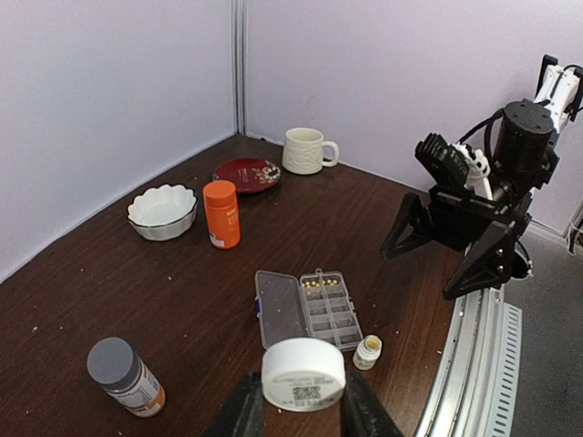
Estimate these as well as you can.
Suppose the image is mirrored so that its top and bottom trade places. Is the scalloped bowl near (160, 214) then on the left or right side?
=> left
Would a gripper starting at the left edge of the image have more or less risk of hitting the scalloped bowl near (160, 214) than one at the right edge?
=> more
